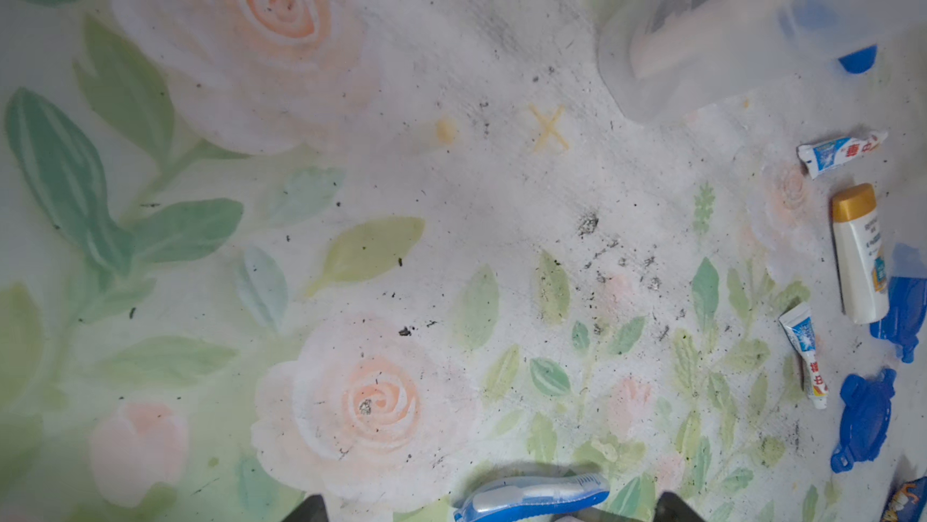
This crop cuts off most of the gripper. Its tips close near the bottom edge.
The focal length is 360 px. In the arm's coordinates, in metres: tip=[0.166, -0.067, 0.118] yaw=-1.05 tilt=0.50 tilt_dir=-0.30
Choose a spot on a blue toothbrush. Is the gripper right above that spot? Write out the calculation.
Blue toothbrush: at (531, 499)
Going straight down, the gripper lands at: (420, 381)
Gap right in the picture ≈ 0.064 m
Gap up in the picture ≈ -0.075 m
Picture right, in the arm's axes = (cos(yaw), sin(yaw)) = (cos(-1.05), sin(-1.05)) = (0.498, -0.867)
Picture up, in the arm's axes = (-sin(yaw), cos(yaw)) = (0.867, 0.498)
Move = gap right · picture right + gap up · picture up = 0.064 · (0.498, -0.867) + (-0.075) · (0.867, 0.498) = (-0.033, -0.093) m
New position = tip + move = (0.166, -0.067) + (-0.033, -0.093) = (0.133, -0.160) m
Distance to move = √((-0.033)² + (-0.093)²) = 0.099 m
Lined up (within 0.02 m)? 0.099 ≥ 0.02, so no
